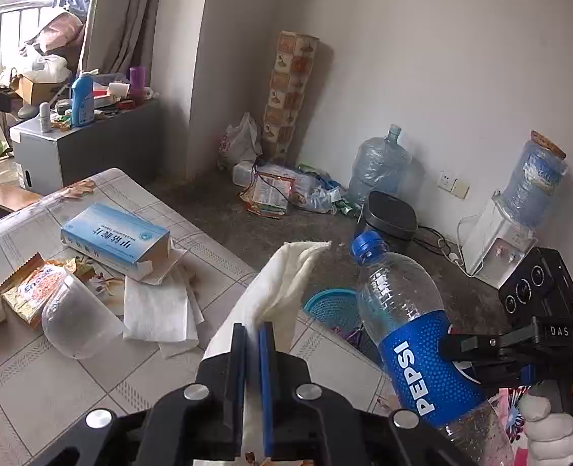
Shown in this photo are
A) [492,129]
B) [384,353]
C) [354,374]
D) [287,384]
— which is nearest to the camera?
[287,384]

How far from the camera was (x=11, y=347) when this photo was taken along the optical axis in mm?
203

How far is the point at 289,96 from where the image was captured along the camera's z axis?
4.903 feet

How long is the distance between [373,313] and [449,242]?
1.643m

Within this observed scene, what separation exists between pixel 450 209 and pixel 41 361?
1820 millimetres

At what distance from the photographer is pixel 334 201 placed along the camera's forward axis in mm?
1480

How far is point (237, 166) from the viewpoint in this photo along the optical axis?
1511 mm

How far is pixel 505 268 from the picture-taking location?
4.350 ft

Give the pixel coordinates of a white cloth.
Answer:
[282,273]

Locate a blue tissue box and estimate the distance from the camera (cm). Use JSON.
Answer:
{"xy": [118, 240], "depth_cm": 31.8}

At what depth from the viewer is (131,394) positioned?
21.9cm

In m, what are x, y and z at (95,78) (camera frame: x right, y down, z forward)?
(-0.814, -0.704, 1.062)

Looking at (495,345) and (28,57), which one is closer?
(495,345)

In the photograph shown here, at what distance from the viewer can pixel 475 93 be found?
1.256 m

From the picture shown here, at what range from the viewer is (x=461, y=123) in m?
1.363

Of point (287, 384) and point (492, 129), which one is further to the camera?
point (492, 129)

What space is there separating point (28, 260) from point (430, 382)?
42.5 centimetres

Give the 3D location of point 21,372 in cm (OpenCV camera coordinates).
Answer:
(-24.4, 12.7, 18.9)

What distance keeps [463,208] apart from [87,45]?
6.662ft
